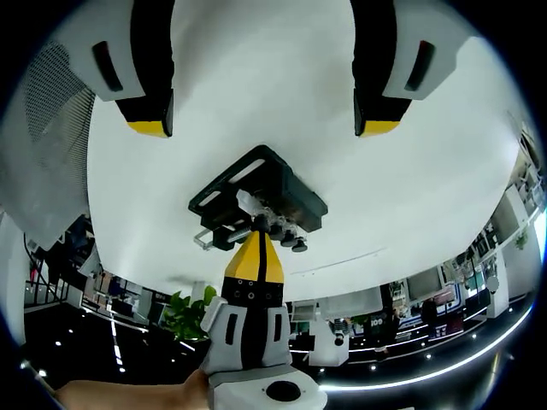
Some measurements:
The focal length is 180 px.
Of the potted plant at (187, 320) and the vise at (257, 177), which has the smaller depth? The vise.
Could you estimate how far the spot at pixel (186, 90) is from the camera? About 0.114 m.
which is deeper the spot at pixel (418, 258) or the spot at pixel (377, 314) The spot at pixel (377, 314).
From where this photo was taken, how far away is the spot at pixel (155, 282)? About 0.964 m.
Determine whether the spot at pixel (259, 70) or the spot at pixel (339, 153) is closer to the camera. The spot at pixel (259, 70).
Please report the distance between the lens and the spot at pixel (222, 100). About 0.125 m.
